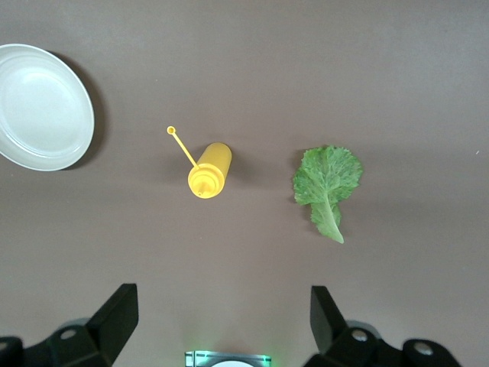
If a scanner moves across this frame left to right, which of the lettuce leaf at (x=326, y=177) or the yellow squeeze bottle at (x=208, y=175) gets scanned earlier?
the yellow squeeze bottle
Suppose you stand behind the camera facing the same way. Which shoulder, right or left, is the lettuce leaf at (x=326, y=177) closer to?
right
